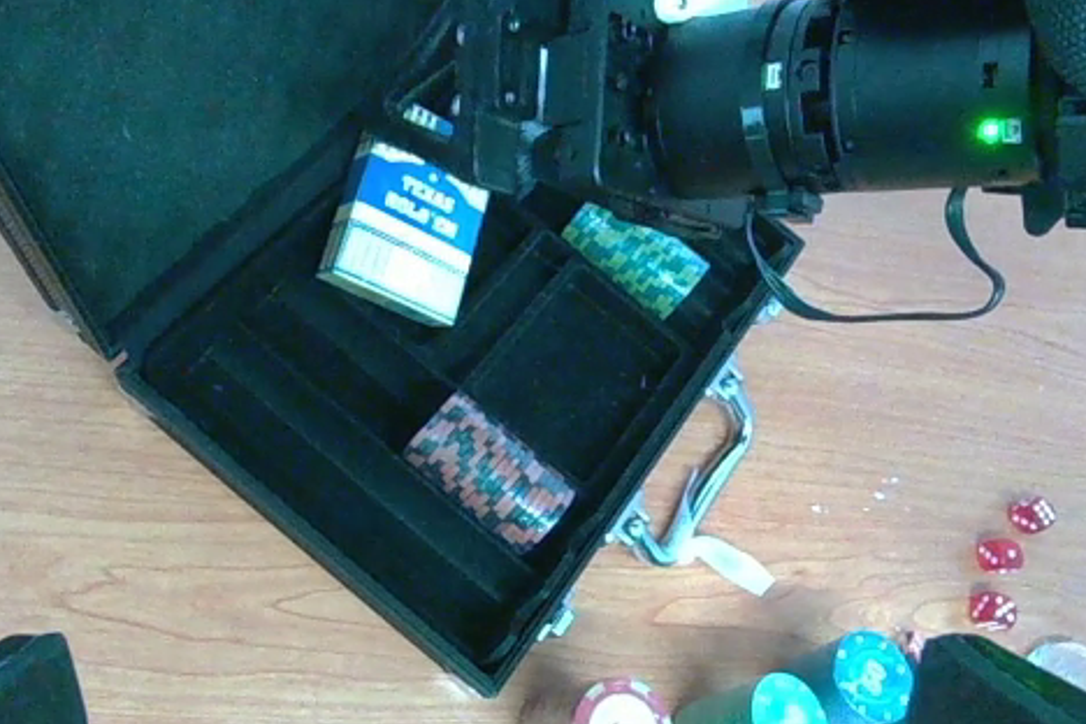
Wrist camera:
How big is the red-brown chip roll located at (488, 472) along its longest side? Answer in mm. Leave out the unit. 69
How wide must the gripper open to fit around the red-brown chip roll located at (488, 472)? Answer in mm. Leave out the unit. 39
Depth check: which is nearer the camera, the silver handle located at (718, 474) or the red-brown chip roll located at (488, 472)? red-brown chip roll
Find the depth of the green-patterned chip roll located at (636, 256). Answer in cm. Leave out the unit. 44.9
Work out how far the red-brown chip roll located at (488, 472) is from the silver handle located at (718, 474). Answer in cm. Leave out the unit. 13.5
